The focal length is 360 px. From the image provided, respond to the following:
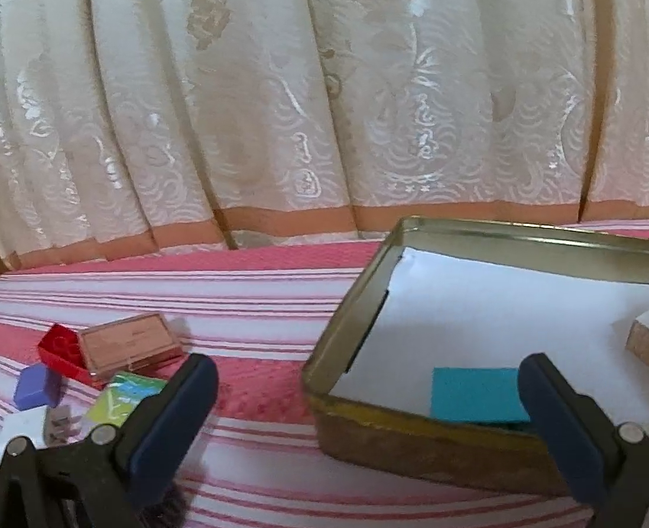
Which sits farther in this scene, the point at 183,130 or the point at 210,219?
the point at 210,219

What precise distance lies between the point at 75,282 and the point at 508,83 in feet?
1.848

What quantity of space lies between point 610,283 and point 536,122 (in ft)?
0.605

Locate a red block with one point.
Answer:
(57, 349)

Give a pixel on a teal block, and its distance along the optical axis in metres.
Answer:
(474, 392), 0.147 metres

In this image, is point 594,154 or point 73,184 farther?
point 73,184

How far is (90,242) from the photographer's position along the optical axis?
1.408ft

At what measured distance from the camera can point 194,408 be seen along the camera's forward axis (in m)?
0.091

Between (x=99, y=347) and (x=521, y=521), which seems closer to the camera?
(x=521, y=521)

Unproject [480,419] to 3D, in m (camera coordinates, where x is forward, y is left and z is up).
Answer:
(0.131, -0.063, -0.066)

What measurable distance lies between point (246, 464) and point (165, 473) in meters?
0.117

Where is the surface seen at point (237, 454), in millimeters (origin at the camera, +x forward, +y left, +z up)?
(179, 51, -106)

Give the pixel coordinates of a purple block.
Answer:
[39,386]

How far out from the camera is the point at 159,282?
1.199ft

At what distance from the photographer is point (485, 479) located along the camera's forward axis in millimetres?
132

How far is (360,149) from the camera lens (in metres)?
0.350

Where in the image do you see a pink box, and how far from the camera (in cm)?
(129, 340), 23.3 cm

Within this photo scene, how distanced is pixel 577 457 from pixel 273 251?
354 millimetres

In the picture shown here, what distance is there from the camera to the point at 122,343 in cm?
22.8

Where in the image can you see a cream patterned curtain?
(348,55)

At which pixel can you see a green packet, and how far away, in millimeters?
[122, 395], 190 millimeters

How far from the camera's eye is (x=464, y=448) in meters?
0.125

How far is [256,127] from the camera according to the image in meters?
0.340
